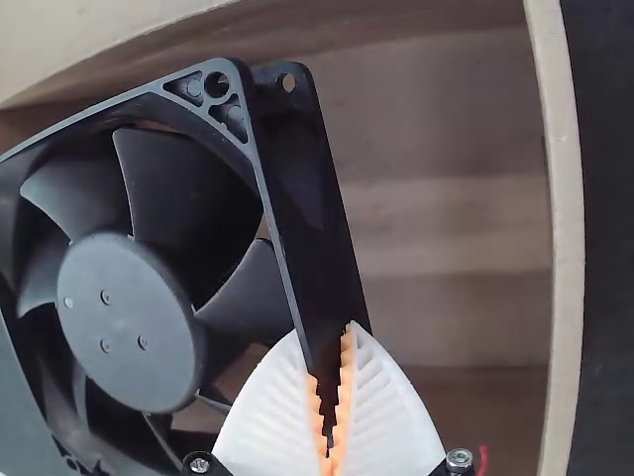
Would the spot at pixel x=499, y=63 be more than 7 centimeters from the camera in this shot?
yep
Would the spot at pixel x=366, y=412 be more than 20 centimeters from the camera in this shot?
nope
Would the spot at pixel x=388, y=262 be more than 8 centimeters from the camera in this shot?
yep
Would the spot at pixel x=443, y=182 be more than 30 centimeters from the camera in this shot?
nope
